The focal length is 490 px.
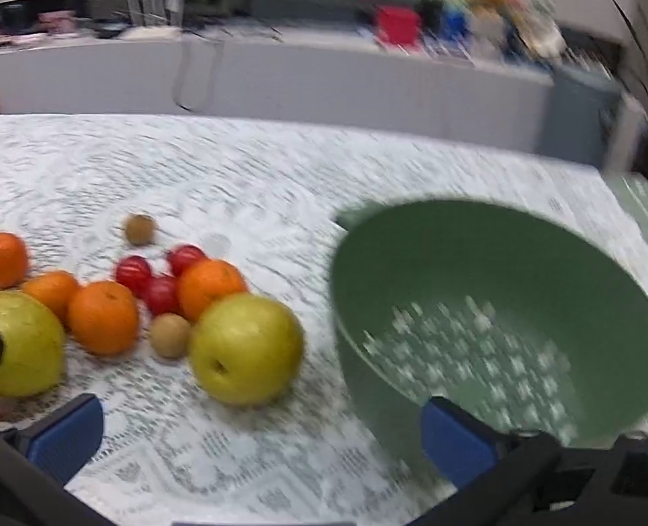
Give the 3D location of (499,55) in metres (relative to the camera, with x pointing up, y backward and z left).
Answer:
(0.735, -1.604, -0.639)

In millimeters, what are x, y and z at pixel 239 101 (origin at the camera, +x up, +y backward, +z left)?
(554, -1643, 280)

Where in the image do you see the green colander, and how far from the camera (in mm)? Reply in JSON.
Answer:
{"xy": [499, 325], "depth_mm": 345}

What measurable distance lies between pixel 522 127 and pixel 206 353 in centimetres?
162.2

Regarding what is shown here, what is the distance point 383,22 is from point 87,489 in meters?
1.68

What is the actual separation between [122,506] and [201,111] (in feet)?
5.34

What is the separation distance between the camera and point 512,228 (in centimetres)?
32.4

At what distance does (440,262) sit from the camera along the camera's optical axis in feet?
1.11

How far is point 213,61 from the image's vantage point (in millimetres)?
1565

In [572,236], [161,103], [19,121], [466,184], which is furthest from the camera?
[161,103]

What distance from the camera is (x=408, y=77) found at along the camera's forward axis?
5.088 ft

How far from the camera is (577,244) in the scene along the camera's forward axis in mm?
304

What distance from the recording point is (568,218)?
50.1cm

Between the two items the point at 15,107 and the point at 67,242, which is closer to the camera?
the point at 67,242

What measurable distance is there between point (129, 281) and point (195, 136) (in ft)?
1.01

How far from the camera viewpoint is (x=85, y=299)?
283 mm

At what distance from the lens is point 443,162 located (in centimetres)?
57.7

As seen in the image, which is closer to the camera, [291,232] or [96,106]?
[291,232]
